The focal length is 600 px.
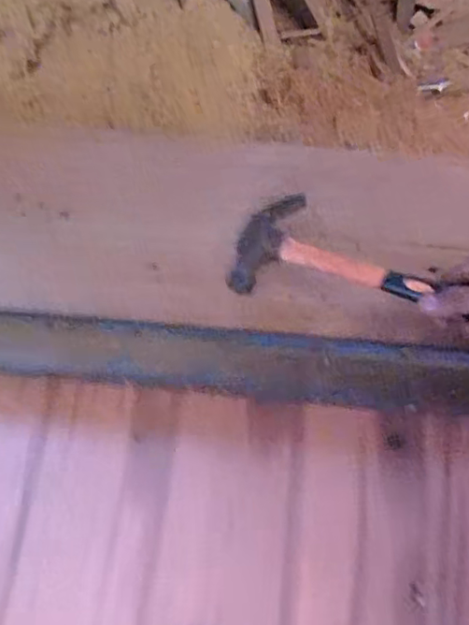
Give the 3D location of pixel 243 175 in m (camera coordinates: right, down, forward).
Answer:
(0.009, -0.141, 0.612)

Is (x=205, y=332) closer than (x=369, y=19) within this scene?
Yes

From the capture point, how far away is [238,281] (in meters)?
0.566

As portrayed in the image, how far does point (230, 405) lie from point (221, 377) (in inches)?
1.00

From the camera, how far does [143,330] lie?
541 mm

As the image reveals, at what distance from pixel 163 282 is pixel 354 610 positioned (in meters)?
0.320

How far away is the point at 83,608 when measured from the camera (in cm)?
46.9

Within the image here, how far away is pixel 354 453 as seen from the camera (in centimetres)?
50.5

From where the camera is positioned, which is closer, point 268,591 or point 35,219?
point 268,591

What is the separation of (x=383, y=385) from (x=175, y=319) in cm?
19.4

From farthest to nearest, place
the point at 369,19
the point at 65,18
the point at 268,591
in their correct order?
the point at 369,19 > the point at 65,18 > the point at 268,591

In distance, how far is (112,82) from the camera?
1.012 meters

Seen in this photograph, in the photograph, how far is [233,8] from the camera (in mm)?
1611

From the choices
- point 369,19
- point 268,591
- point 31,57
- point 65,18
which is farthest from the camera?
point 369,19

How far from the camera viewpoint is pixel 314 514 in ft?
1.613

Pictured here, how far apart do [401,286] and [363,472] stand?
0.524ft

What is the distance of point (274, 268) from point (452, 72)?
1.629m

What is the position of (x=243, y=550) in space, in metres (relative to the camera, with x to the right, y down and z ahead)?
(0.007, 0.187, 0.480)

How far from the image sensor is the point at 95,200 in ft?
1.973

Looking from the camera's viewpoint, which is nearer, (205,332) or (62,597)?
(62,597)

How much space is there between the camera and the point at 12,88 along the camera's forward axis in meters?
0.889

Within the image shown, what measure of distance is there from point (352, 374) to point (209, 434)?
0.133m

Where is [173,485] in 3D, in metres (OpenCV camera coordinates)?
(-0.050, 0.141, 0.501)
